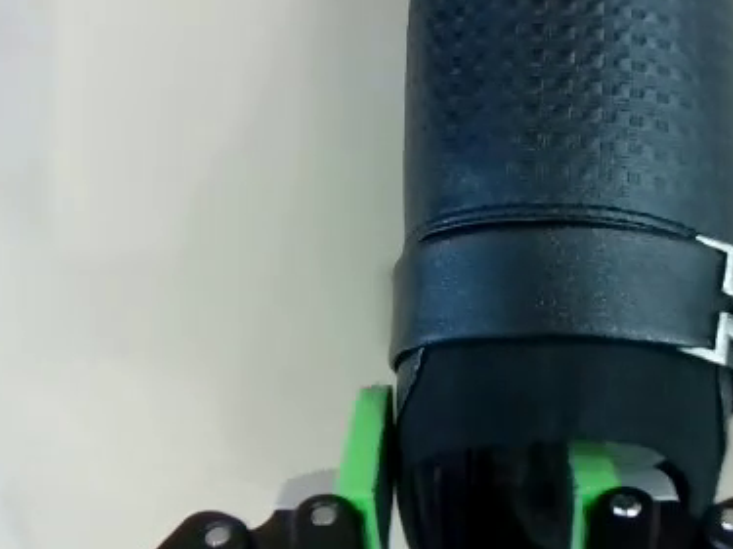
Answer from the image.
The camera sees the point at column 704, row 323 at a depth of 11 cm.
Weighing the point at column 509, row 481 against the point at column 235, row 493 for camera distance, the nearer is the point at column 509, row 481.
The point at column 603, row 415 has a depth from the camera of 11 cm.
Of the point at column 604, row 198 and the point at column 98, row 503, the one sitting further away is the point at column 98, row 503.
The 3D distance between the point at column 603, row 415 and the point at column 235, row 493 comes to 21 cm.
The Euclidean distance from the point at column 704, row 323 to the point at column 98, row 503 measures 29 cm.
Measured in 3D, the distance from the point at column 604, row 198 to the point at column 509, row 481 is 6 cm.
